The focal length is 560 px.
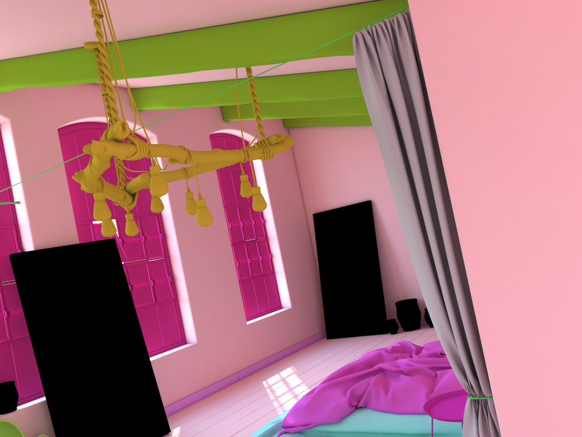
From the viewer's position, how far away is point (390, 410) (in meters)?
4.65

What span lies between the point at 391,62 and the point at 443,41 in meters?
0.29

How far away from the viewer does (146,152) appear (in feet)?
10.1

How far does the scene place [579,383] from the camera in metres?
2.53

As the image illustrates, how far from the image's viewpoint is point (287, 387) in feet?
22.8

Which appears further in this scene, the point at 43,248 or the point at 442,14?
the point at 43,248

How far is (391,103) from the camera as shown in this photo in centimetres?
312

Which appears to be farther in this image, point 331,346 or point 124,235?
point 331,346

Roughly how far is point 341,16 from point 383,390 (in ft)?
10.1

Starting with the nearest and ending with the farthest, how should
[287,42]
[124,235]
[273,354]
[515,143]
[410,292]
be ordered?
[515,143] → [287,42] → [124,235] → [273,354] → [410,292]

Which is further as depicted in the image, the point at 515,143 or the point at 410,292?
the point at 410,292

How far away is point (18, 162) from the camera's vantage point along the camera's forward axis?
5.81 metres

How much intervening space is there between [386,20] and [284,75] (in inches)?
123

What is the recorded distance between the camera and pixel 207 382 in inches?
292

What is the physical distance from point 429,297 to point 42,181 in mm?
4600

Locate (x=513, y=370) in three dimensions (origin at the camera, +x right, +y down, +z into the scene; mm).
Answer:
(1059, 723, 2680)

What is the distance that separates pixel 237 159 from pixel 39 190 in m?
3.12

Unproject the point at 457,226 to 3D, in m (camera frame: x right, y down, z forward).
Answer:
(0.82, 0.04, 2.78)

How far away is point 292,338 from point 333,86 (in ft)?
15.8

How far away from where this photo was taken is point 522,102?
258 centimetres

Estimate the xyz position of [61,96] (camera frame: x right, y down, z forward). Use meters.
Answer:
(-2.62, -1.39, 6.40)

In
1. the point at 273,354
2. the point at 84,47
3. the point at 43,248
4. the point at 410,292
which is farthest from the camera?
the point at 410,292

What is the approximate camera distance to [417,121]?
291 cm
